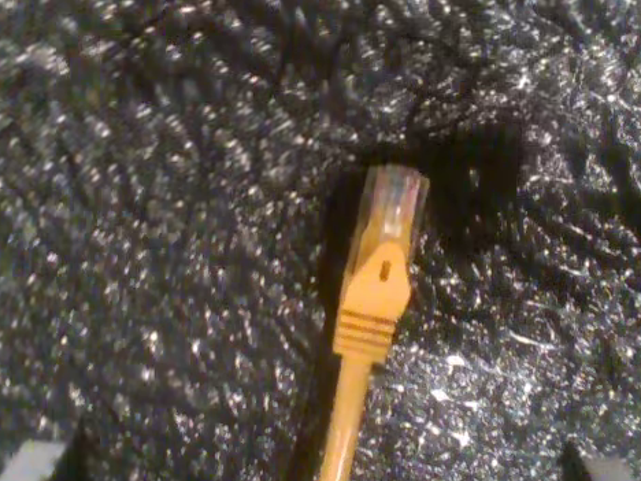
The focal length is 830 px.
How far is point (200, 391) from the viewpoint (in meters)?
0.18

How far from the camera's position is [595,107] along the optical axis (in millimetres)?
155

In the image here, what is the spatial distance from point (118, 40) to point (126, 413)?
0.08m

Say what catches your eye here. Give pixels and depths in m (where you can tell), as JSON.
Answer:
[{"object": "black mat", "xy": [86, 202], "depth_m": 0.162}, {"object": "cable", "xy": [352, 393]}]

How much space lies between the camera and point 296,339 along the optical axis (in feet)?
0.57

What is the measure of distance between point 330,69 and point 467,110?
0.087ft

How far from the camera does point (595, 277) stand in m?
0.17

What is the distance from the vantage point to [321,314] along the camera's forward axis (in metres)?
0.17

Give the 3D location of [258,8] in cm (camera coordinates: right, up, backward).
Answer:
(-1.1, 4.1, -15.0)

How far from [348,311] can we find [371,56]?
4.8 centimetres

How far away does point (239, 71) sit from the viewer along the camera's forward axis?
15.4 centimetres

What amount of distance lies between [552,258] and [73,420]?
106 millimetres

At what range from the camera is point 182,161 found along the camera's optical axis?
159 millimetres

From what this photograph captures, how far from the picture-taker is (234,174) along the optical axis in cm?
16.0

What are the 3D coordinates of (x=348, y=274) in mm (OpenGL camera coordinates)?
(5, -7, -161)
